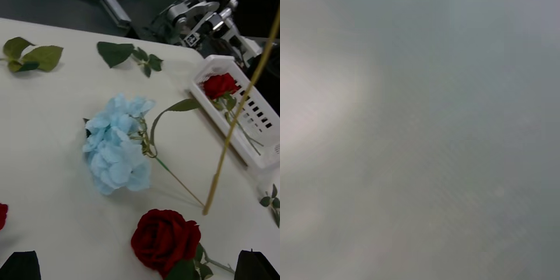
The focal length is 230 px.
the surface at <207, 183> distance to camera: 506 mm
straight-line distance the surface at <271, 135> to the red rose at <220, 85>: 280 mm
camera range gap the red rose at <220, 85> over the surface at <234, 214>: 235 mm
